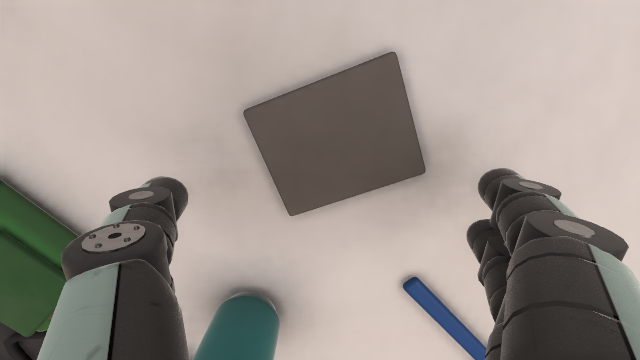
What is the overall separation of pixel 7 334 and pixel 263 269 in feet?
0.787

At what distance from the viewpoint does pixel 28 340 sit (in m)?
0.241

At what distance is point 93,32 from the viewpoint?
16.2 centimetres

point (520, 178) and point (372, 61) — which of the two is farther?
point (372, 61)

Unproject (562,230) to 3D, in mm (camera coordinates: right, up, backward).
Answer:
(71, -15, -79)

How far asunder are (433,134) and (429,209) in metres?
0.054

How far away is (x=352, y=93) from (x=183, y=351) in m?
0.146

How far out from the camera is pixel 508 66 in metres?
0.162

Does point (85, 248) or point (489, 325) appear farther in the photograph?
point (489, 325)

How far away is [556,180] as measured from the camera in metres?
0.186

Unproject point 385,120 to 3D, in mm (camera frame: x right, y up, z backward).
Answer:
(41, 37, -169)

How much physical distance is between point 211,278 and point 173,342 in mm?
176

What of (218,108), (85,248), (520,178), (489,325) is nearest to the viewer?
(85,248)

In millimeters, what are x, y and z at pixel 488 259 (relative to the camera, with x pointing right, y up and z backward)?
(80, -38, -129)

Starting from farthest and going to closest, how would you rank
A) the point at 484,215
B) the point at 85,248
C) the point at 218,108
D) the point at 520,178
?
the point at 484,215 → the point at 218,108 → the point at 520,178 → the point at 85,248

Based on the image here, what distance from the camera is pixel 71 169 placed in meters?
0.192

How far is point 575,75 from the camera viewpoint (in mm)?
163

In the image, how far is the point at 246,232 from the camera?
0.206 m

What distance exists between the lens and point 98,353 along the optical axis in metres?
0.052

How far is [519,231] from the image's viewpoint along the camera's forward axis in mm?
93

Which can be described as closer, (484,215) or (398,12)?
(398,12)

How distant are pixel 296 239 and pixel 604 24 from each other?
0.229 meters

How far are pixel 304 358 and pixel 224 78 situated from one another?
0.247 metres
